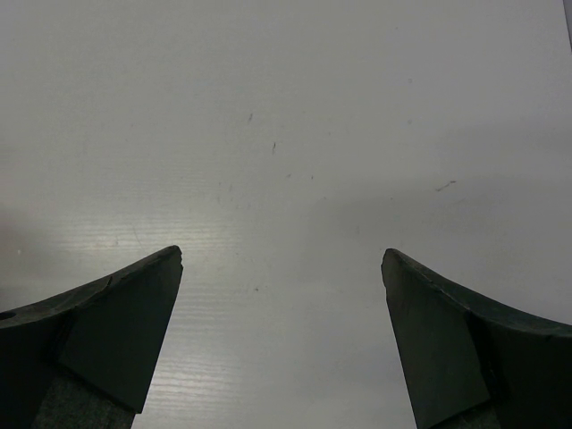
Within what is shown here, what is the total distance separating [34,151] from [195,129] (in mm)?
153

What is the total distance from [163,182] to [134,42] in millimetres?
147

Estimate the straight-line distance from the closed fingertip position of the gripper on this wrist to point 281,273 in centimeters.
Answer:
14.1

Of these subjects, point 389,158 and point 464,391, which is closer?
point 464,391

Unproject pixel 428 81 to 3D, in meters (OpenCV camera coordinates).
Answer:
(0.120, -0.116, 0.310)

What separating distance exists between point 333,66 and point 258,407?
0.966 feet

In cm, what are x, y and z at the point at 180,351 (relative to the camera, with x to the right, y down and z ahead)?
(-9.0, 11.1, 28.0)

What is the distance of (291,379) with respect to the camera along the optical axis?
271 millimetres

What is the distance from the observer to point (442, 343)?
0.292 ft

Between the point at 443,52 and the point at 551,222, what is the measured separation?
6.81 inches

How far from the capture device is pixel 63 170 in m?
0.316

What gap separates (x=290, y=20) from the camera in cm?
33.1

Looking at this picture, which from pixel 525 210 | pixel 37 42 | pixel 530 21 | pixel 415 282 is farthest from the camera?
pixel 37 42

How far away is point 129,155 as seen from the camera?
1.033 ft

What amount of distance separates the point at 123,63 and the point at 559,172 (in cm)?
40.1

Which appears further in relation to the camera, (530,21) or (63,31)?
(63,31)

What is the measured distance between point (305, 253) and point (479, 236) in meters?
0.142

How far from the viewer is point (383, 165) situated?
29.8cm

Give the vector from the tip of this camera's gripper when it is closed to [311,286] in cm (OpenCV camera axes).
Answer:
(2.0, 4.1, 13.4)

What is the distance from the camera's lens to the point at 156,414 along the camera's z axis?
272mm

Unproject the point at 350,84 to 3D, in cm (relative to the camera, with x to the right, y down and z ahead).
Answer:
(5.2, -11.5, 31.4)

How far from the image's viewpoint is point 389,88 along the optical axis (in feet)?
1.021

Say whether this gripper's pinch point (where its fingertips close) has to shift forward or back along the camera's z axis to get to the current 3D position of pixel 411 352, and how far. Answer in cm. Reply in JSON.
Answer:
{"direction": "back", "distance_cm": 3.7}

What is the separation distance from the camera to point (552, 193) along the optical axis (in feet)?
0.935

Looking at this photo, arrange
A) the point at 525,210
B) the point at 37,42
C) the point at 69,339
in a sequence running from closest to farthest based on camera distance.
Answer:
the point at 69,339 → the point at 525,210 → the point at 37,42

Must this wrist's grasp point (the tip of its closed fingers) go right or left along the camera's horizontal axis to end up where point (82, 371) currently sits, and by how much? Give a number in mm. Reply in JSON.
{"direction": "left", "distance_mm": 44}

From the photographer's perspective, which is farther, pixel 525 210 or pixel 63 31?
pixel 63 31
